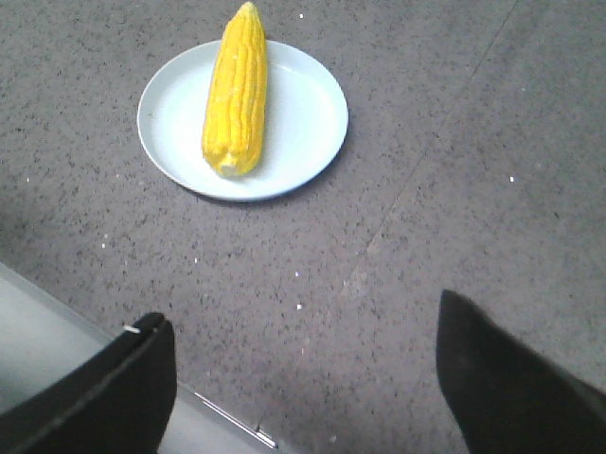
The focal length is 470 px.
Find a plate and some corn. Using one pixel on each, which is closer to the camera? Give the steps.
Plate: at (306, 106), depth ≈ 44.0 cm
Corn: at (234, 122), depth ≈ 36.8 cm
Compare the depths: 36.8 < 44.0
Closer to the camera: corn
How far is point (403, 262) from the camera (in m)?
0.373
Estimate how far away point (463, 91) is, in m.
0.467
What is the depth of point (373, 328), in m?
0.346
